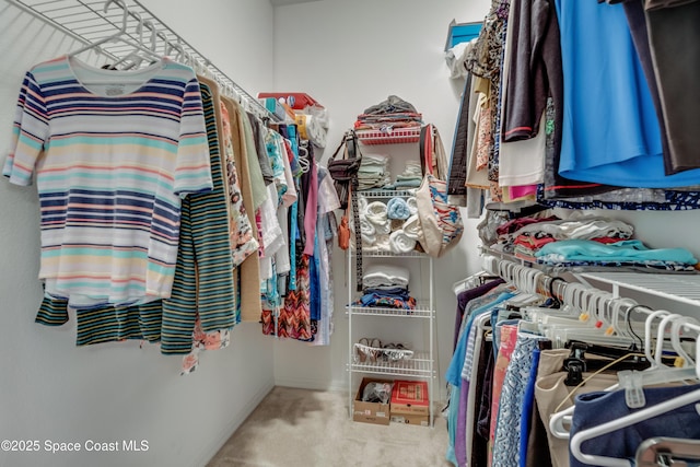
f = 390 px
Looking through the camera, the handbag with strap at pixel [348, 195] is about 2.23 metres away.
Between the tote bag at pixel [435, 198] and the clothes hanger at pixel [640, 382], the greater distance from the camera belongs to the tote bag.
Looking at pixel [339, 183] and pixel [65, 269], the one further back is pixel [339, 183].
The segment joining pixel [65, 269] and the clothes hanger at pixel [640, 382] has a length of 1.31 metres.
